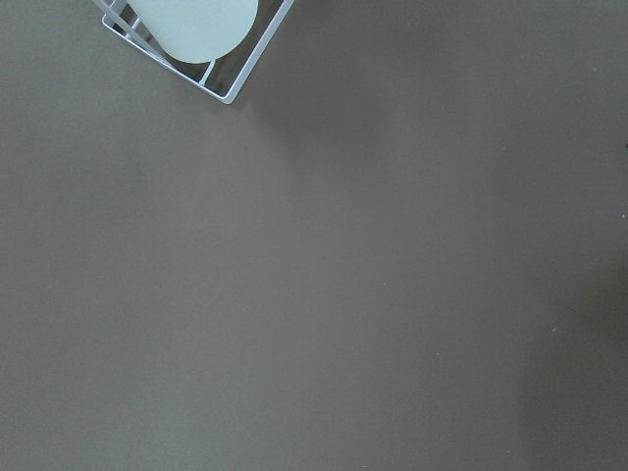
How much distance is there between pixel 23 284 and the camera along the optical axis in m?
0.405

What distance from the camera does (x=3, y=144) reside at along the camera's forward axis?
41.0 cm

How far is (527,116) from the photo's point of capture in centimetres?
35.7

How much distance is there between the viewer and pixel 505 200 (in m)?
0.357

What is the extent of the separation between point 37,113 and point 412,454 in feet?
1.423

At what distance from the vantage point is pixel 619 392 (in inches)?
13.54

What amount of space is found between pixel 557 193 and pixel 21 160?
17.95 inches

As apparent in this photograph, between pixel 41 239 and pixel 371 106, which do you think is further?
pixel 41 239

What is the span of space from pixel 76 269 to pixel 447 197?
32.2cm

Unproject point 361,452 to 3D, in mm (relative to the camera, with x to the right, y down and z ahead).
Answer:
(38, 172, 366)

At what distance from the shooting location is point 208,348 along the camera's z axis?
0.383 m

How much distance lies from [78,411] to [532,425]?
0.375 meters

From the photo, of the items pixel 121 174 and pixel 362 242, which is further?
pixel 121 174

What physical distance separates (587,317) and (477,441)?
0.127 meters

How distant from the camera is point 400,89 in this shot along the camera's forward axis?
0.369 m

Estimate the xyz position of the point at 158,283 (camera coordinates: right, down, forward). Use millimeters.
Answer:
(-133, 38, 390)

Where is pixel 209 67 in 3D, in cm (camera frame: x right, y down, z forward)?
(-8.7, -14.2, 37.9)

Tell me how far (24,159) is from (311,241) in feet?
0.886

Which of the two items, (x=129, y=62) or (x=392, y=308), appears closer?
(x=392, y=308)

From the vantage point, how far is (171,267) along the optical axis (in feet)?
1.275

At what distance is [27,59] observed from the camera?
410 millimetres
